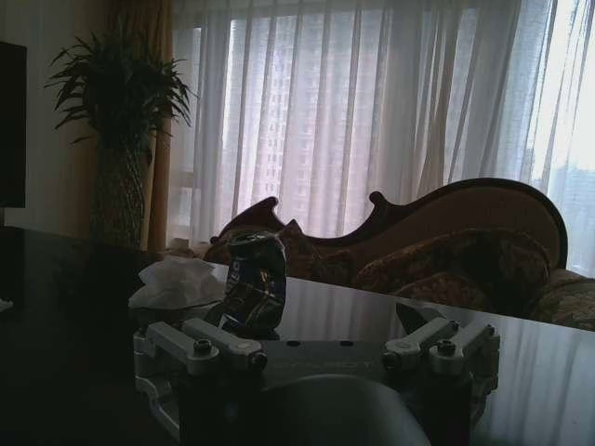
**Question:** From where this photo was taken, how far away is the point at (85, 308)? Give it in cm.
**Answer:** About 38.6 cm.

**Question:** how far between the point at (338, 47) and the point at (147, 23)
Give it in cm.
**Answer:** About 143.4 cm.

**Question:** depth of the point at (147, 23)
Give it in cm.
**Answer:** About 262.3 cm.

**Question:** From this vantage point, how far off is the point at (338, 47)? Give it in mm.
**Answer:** About 2325 mm.

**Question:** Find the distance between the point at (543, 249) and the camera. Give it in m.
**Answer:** About 1.309 m.

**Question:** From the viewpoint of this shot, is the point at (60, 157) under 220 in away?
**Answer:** Yes.

